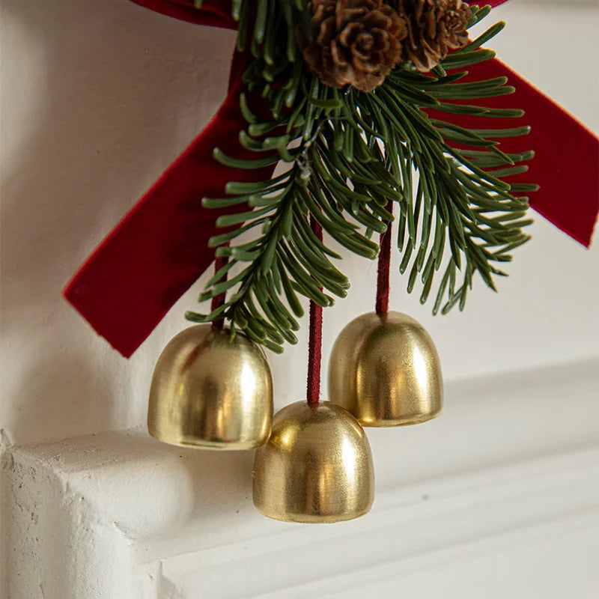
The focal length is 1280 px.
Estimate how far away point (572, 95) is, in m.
0.53
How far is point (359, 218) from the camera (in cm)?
38.3
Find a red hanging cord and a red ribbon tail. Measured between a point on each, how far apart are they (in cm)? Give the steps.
Red hanging cord: at (315, 340), depth: about 41.6 cm
Red ribbon tail: at (162, 236), depth: about 38.5 cm
Offset across the image: about 5.7 cm
Depth offset = 41.6 - 38.5 = 3.1 cm
Straight-line distance = sqrt(offset across the image^2 + depth offset^2) = sqrt(5.7^2 + 3.1^2) = 6.5 cm
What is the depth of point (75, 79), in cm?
39.8
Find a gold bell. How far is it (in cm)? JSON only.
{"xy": [210, 391], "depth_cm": 38.0}
